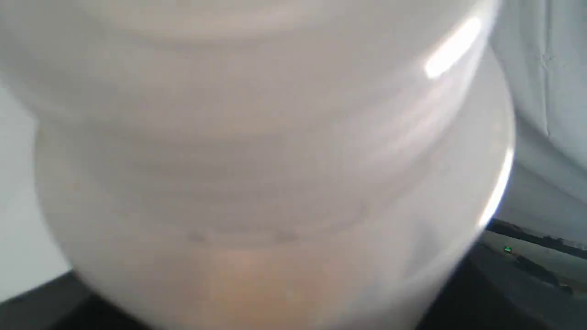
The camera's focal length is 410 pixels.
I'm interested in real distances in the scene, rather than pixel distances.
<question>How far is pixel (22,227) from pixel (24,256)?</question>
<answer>roughly 0.7 in</answer>
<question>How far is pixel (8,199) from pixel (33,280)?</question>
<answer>roughly 2.2 in</answer>
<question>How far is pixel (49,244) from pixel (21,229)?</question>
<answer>roughly 0.8 in</answer>
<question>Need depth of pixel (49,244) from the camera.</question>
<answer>roughly 9.8 in</answer>
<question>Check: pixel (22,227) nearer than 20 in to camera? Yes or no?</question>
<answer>yes</answer>
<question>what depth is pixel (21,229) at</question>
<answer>roughly 9.1 in</answer>
